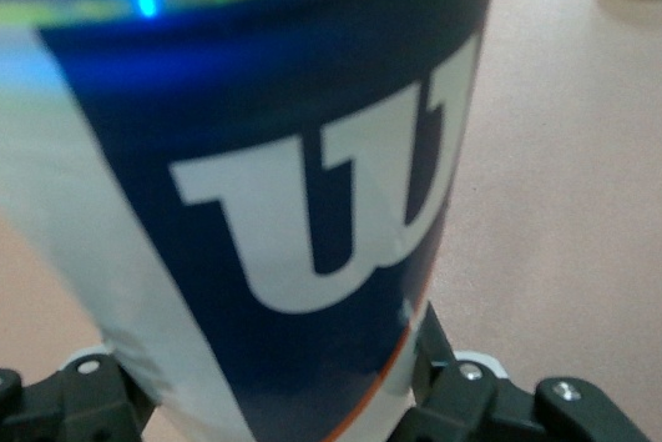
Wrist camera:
What's the straight-line gap from fingertip to the can at pixel (x=284, y=186)? roughly 11.9 cm
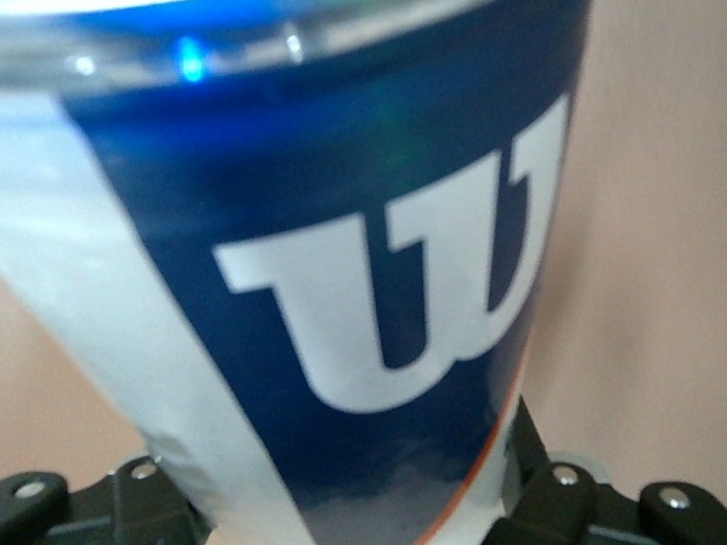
What's the straight-line gap from fingertip to the canister at pixel (x=344, y=235)? roughly 11.2 cm
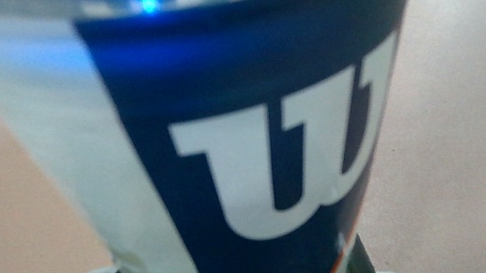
What's the straight-line gap from fingertip to the can at pixel (x=256, y=138)? roughly 12.3 cm
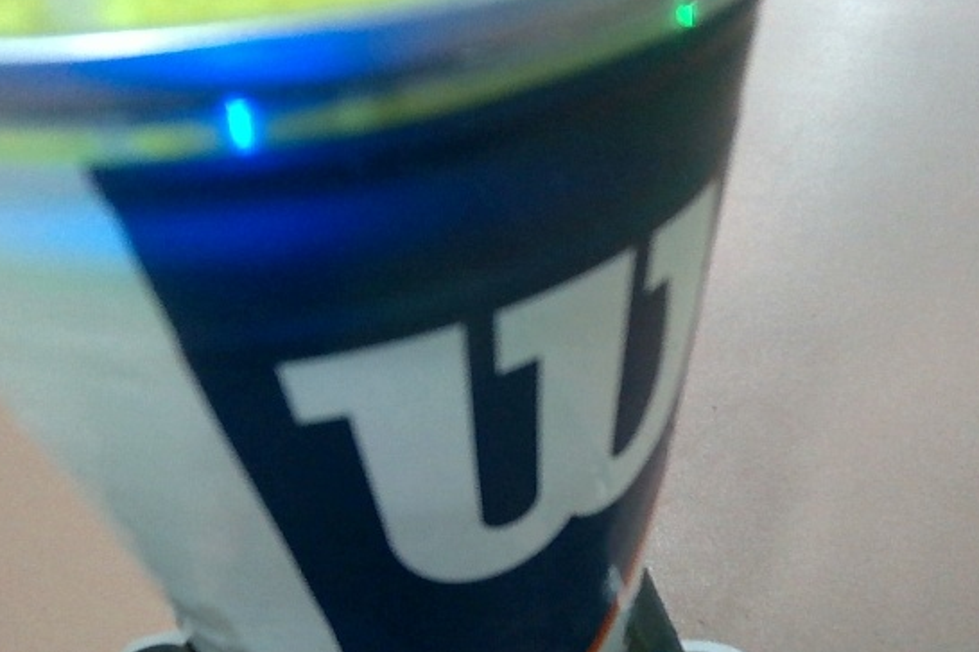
What's the straight-line gap from fingertip to the can at pixel (x=450, y=387)? roughly 12.5 cm
